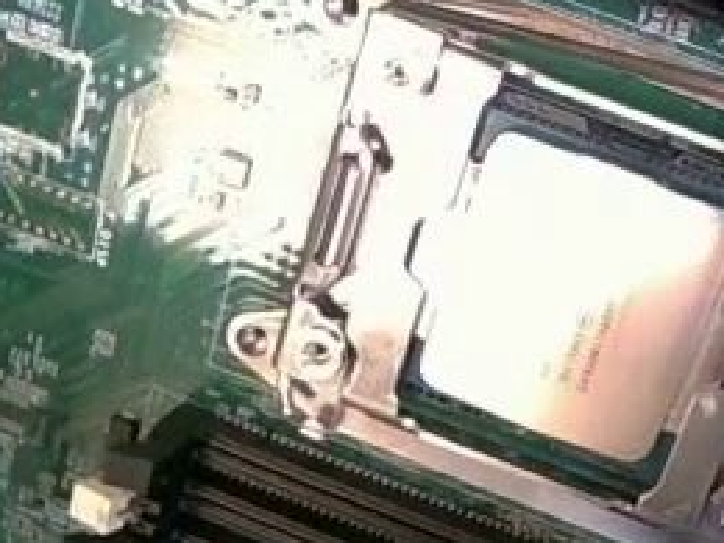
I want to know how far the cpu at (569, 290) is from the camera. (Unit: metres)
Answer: ~0.156 m.
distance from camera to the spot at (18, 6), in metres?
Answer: ~0.181 m.
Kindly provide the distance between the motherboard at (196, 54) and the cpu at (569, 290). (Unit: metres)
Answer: ~0.068 m.
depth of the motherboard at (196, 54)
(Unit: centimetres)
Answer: ~17.4 cm.
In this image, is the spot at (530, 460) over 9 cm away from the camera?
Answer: Yep.
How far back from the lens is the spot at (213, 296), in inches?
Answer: ~7.3 in.
